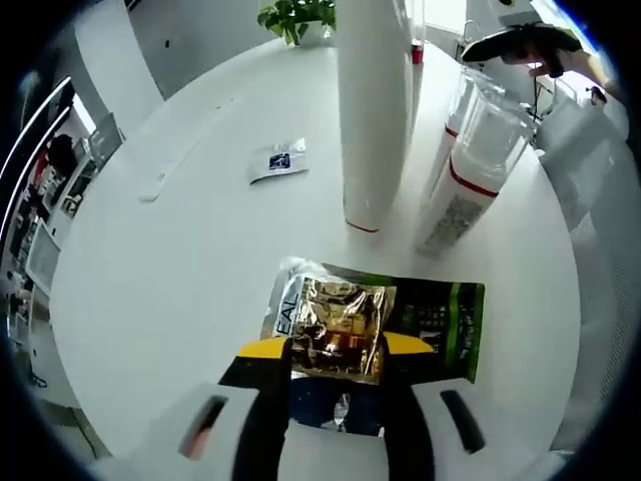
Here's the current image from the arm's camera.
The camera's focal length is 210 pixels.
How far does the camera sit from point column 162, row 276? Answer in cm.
16.5 cm.
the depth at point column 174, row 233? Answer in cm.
18.7 cm.
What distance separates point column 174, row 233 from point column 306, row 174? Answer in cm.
15.6 cm.
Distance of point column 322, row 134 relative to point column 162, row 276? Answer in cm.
23.7 cm.
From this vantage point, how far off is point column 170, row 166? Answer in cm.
25.4 cm.
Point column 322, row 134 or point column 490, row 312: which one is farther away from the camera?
Point column 322, row 134.
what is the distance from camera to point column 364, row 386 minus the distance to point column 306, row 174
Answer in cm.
-9.1 cm.
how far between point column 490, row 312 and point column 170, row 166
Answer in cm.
43.1 cm.
